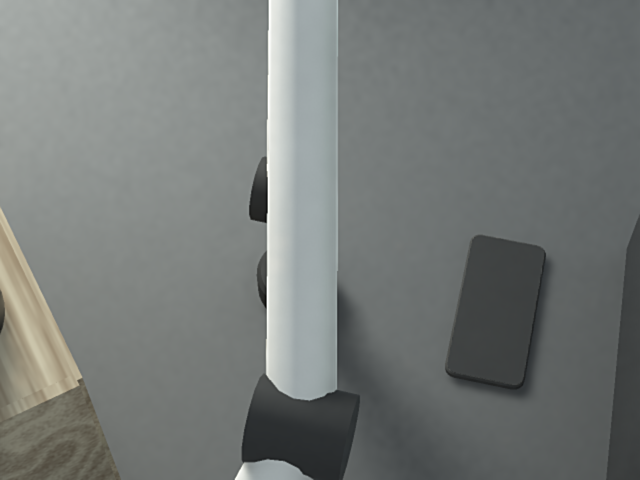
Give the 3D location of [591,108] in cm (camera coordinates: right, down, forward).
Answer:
(26.7, -12.9, 134.7)

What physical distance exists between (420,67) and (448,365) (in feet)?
1.09

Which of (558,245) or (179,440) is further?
(558,245)

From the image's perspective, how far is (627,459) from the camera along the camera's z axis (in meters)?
1.05

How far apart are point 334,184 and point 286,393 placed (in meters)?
0.12

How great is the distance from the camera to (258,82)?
4.482 feet

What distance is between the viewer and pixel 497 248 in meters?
1.26

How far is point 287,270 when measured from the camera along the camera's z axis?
30.76 inches

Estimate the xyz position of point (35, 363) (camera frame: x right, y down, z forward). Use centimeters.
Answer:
(-16.5, 7.2, 79.5)

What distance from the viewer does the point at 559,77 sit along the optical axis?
1367 mm

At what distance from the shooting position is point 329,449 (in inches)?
29.95

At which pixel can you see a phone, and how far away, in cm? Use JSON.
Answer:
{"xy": [496, 312], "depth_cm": 122.6}

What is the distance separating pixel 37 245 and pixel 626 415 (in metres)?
0.56

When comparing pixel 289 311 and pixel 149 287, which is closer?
pixel 289 311

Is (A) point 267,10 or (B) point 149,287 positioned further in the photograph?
(A) point 267,10

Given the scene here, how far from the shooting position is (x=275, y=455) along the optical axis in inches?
30.26

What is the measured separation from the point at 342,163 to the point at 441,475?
1.070 ft

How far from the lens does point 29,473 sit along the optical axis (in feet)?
2.78
